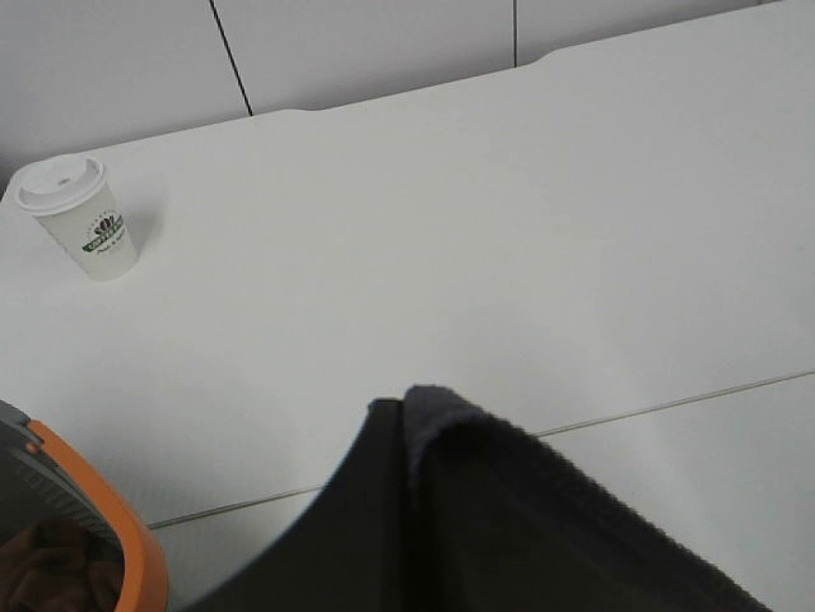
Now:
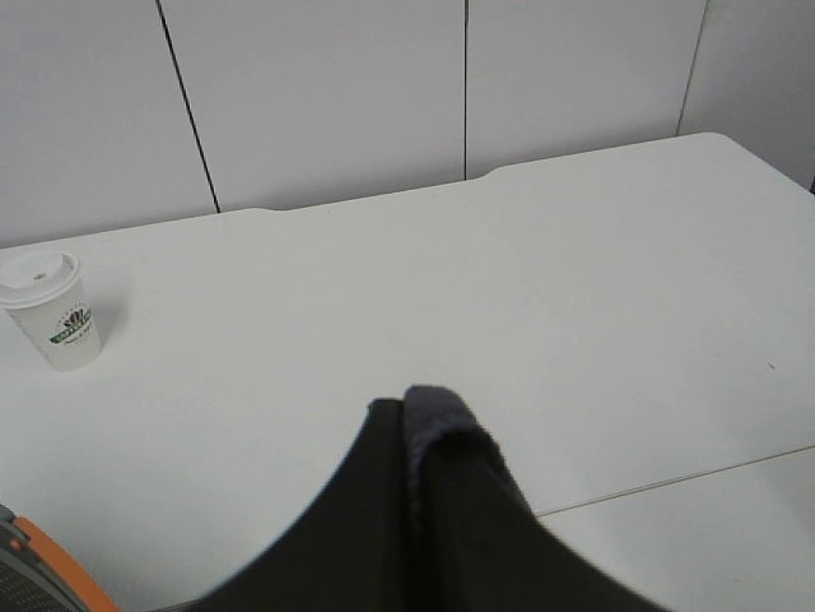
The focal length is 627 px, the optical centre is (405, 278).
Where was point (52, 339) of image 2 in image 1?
[85, 248]
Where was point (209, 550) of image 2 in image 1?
[249, 455]
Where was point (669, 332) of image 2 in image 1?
[746, 226]
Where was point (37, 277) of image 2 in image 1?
[62, 182]
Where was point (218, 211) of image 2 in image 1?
[250, 113]
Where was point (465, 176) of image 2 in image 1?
[515, 62]
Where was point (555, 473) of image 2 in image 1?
[613, 379]
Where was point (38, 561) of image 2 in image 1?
[55, 467]
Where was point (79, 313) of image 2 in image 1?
[109, 220]
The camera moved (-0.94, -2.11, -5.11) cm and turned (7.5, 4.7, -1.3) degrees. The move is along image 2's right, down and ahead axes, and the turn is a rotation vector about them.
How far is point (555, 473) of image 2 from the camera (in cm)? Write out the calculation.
Same point in image 1: (613, 379)
Lens distortion: small
With the camera's turn undone = (613, 379) rotated by (-7.5, -4.7, 1.3) degrees = (559, 466)
Shift in y = 466 − 473 = -7 px, too small to triangulate
Depth by eye ≈ 58.5 cm
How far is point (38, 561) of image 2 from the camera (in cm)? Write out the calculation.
Same point in image 1: (55, 467)
Lens distortion: small
With the camera's turn undone = (55, 467) rotated by (-7.5, -4.7, 1.3) degrees = (-42, 564)
Shift in x = -42 − 38 = -80 px
Pixels from centre = -42 − 405 = -447 px
Depth = (focal length × move right − pixels from centre × move ahead) / shift = (627 × (-0.94) − (-447) × (-5.11)) / (-80) = (-589.38 − 2284.17) / (-80) = -2873.55 / (-80) = 35.9 cm
